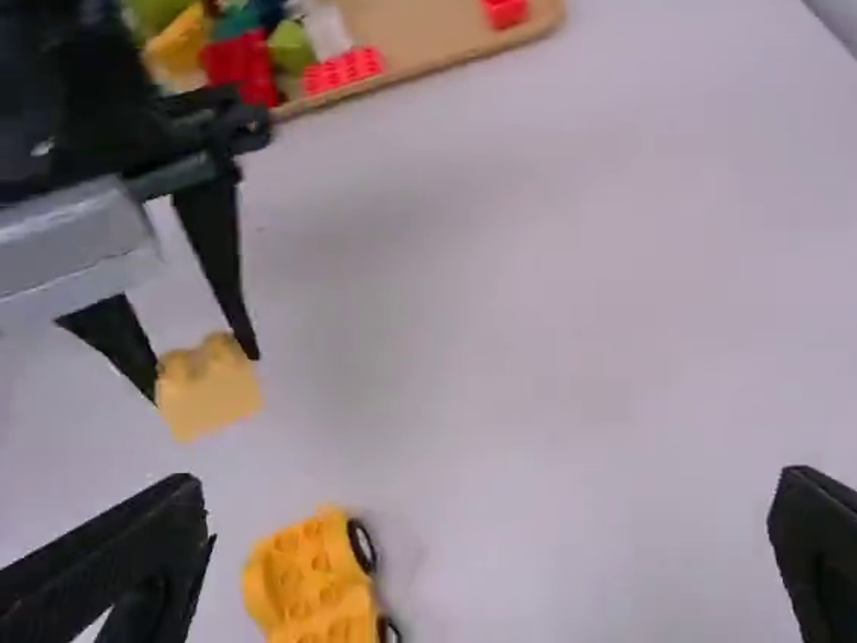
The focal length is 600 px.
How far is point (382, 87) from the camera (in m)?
0.481
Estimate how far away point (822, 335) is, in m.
0.328
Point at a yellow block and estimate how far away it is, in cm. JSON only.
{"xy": [210, 387], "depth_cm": 20.9}
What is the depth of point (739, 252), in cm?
36.1
